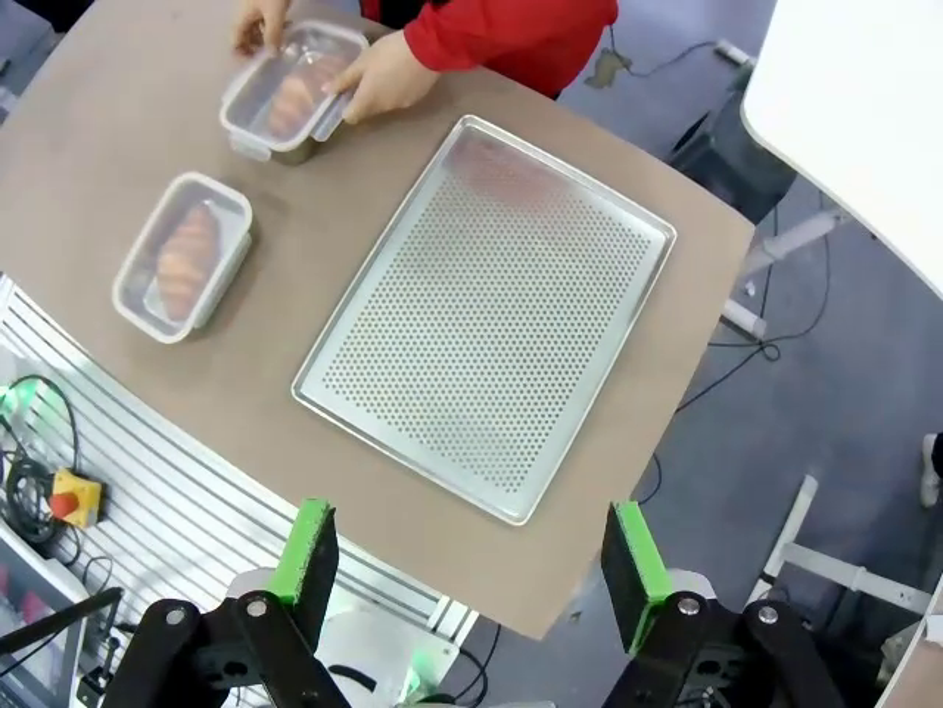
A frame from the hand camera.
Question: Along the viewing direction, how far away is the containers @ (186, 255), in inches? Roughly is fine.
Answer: Approximately 23 in.

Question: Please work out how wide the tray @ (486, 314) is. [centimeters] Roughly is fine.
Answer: My estimate is 31 cm.

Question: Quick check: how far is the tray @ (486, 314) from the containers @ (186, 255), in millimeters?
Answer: They're about 371 mm apart.

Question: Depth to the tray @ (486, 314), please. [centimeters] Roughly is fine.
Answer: 61 cm.

